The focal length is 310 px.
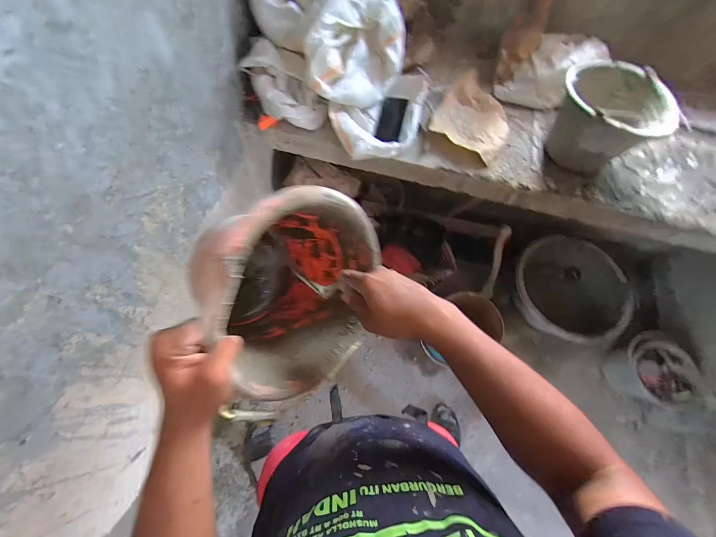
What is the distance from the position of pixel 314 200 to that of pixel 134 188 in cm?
41.5

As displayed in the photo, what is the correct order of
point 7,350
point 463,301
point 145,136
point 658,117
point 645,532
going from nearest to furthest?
point 645,532, point 7,350, point 145,136, point 658,117, point 463,301

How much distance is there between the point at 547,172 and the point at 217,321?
0.875 meters

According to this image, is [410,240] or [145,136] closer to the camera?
[145,136]

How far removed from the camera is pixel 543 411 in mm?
334

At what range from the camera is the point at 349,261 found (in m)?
0.524

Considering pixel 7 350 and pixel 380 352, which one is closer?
pixel 7 350

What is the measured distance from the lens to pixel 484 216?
1.263 m

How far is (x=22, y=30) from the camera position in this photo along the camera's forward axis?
0.360 meters

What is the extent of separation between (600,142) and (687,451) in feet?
4.658

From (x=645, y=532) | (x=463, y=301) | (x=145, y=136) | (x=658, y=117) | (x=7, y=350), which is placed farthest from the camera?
(x=463, y=301)

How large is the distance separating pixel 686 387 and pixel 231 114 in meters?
1.872

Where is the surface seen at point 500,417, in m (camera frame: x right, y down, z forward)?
(0.165, 0.174, 0.356)

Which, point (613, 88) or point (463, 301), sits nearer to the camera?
point (613, 88)

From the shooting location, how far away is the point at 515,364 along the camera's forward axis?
0.358 m

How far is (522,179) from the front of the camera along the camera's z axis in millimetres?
802

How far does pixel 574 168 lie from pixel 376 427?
77.4 centimetres

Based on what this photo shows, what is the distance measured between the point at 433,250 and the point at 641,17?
3.042ft

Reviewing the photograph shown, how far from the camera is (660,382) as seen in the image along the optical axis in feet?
3.931

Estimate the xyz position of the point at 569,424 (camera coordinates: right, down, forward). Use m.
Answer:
(0.229, 0.169, 0.331)

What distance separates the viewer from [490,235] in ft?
4.178

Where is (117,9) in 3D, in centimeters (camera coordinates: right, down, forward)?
(-36.7, -39.6, 46.7)

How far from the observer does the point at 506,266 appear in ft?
4.651
